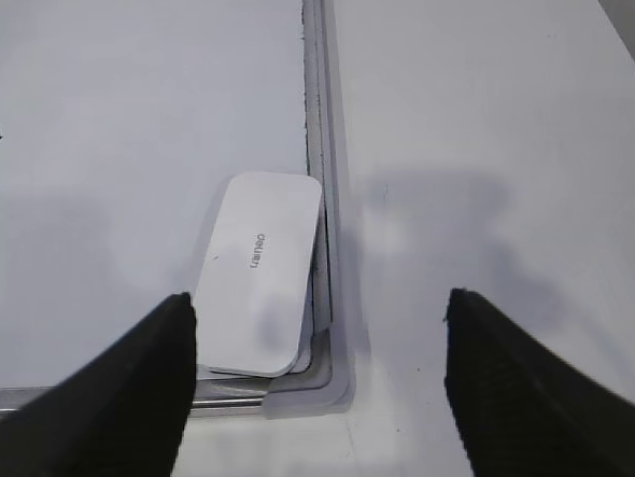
So how far away from us is the point at 45,53 in this picture?

0.457 m

Locate a white eraser with one point.

259,284

Between the point at 570,406 and the point at 578,224, which is at greater depth?

the point at 578,224

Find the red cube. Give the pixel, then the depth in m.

I can't spot any red cube.

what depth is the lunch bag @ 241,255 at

I can't spot any lunch bag.

